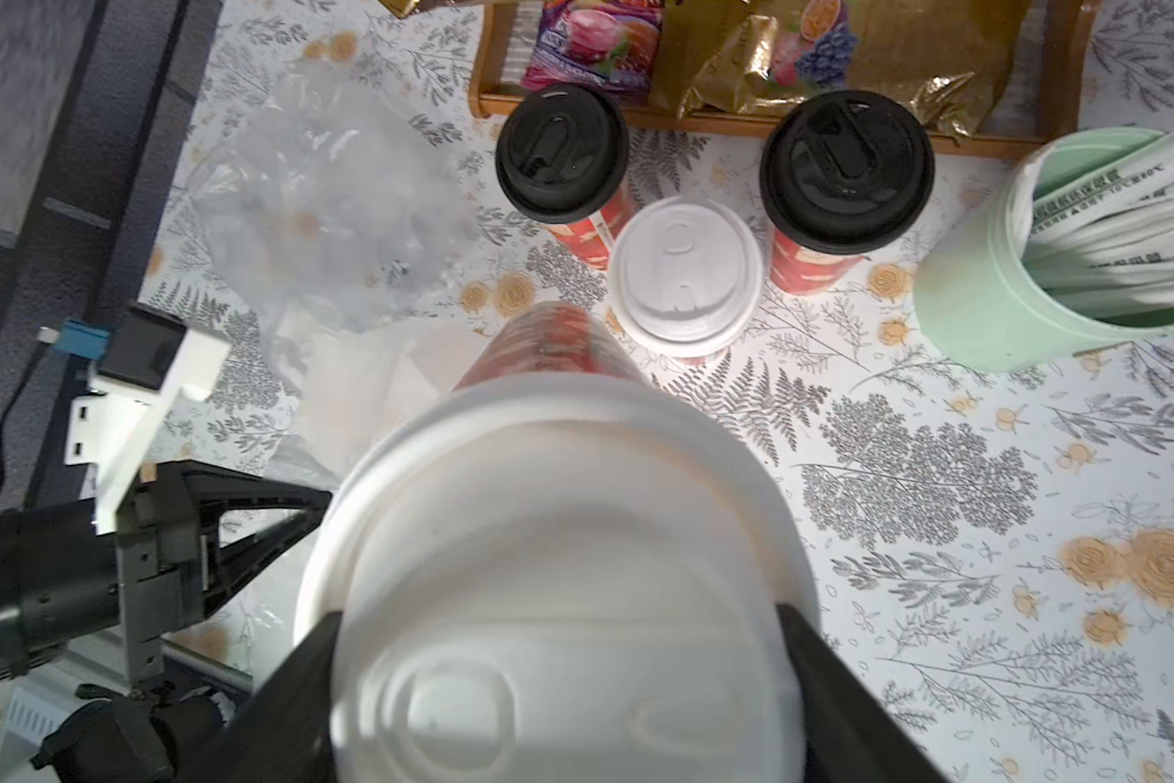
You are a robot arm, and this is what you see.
Operator: Counting sideways only, which of the white-lidded cup located at (689,260) or the pale green straw cup located at (988,317) sits farther from the right side of the frame?
Robot: The white-lidded cup
Operator: To move the pale green straw cup located at (988,317) onto the spot of the white-lidded cup located at (689,260) by the shortest path, which way does it go in the image, right or left?
Robot: Left
